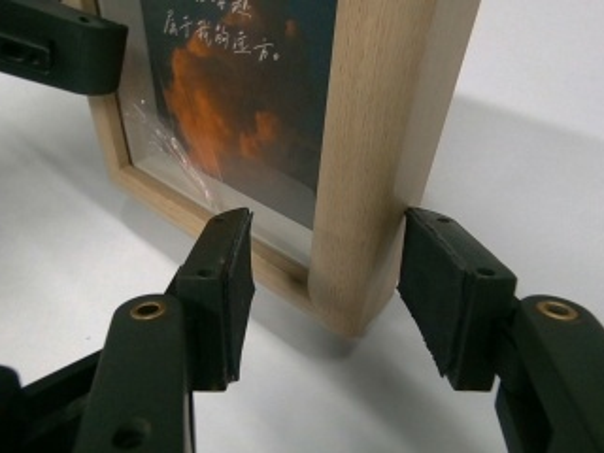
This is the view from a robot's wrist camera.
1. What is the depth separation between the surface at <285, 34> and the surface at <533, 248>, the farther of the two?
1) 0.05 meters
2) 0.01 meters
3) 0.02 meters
1) 0.05 meters
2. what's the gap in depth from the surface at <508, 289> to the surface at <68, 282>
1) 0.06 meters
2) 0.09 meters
2) 0.09 meters
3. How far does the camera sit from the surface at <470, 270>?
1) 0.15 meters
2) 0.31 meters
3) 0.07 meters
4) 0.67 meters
3) 0.07 meters
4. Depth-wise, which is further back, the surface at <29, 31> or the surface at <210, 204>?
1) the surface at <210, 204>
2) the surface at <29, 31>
1) the surface at <210, 204>
